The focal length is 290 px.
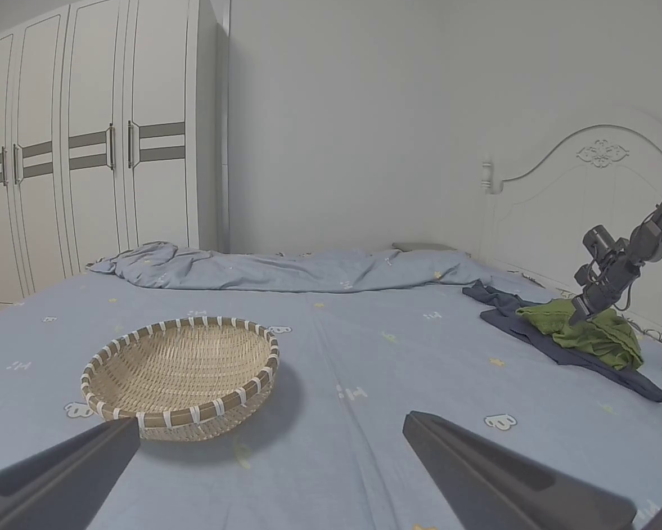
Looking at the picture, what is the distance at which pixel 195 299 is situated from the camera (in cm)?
76.3

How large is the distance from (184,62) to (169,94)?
0.597 feet

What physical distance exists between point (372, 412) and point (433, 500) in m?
0.15

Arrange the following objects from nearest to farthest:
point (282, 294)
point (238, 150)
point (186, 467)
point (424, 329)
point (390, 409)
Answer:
point (186, 467) < point (390, 409) < point (424, 329) < point (282, 294) < point (238, 150)

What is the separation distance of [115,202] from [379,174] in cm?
163.0

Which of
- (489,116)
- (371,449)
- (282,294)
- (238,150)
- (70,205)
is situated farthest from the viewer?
(238,150)

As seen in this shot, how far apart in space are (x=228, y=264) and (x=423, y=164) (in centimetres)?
159.8

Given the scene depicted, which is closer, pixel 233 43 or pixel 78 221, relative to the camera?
pixel 78 221

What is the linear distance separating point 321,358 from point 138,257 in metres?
0.87

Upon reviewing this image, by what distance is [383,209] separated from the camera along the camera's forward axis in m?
2.01

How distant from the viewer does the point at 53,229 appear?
3.759 ft

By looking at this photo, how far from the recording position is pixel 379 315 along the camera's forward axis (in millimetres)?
763

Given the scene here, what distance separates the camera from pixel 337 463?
0.972ft

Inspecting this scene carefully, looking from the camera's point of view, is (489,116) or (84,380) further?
(489,116)

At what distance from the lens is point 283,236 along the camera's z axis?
1.93 m

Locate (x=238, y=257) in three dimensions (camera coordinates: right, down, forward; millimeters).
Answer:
(-341, -31, 1047)

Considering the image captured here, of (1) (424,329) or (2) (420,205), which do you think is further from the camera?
(2) (420,205)

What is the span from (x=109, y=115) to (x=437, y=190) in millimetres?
2100

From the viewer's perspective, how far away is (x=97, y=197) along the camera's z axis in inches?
46.39

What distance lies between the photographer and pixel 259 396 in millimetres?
308

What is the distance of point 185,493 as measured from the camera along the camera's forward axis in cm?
22.0

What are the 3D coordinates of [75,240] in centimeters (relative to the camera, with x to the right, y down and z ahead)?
(-137.3, -15.5, 119.4)

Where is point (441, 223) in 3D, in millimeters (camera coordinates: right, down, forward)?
(807, -301, 2110)
